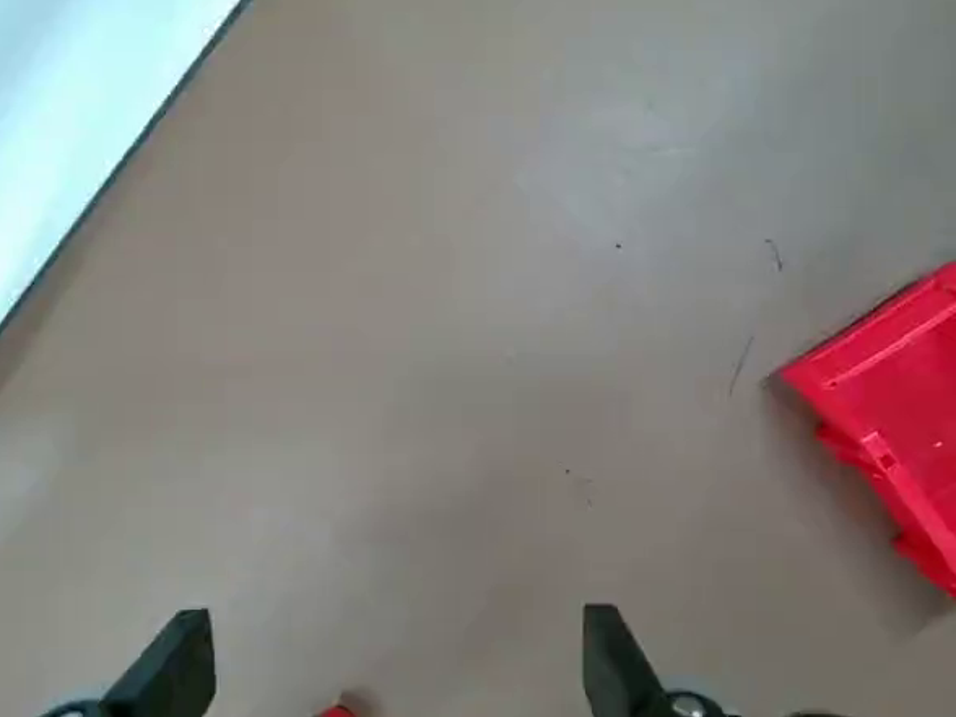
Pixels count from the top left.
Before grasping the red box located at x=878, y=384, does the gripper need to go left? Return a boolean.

false

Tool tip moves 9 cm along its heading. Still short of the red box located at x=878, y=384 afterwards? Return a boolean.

true

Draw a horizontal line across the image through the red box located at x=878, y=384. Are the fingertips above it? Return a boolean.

false

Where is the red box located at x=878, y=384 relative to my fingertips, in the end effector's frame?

right: 27.4 cm, up: 3.3 cm, forward: 22.8 cm

